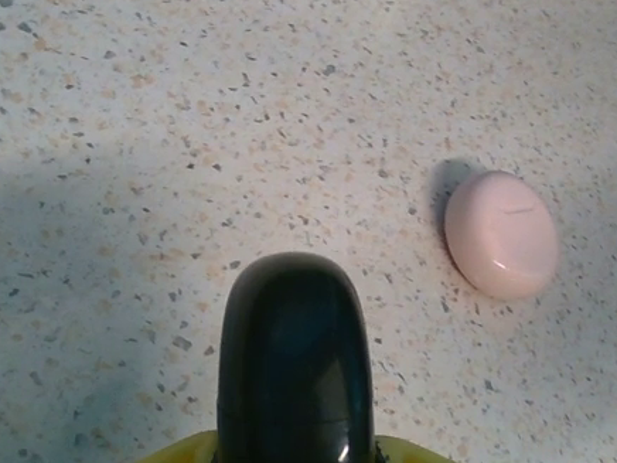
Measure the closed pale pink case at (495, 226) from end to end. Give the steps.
Real span ≈ 4.9 cm
Endpoints: (470, 175), (530, 296)
Apparent span = √((530 - 470)² + (296 - 175)²) = 135 px
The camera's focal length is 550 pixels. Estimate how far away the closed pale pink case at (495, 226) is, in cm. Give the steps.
Distance from the camera = focal length × real span / apparent span = 550 × 4.9 / 135 = 20.0 cm
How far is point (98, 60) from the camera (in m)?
0.16
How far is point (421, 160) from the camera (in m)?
0.22
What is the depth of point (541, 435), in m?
0.20
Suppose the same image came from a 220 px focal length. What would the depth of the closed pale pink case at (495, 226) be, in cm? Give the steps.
Distance from the camera = focal length × real span / apparent span = 220 × 4.9 / 135 = 8.0 cm
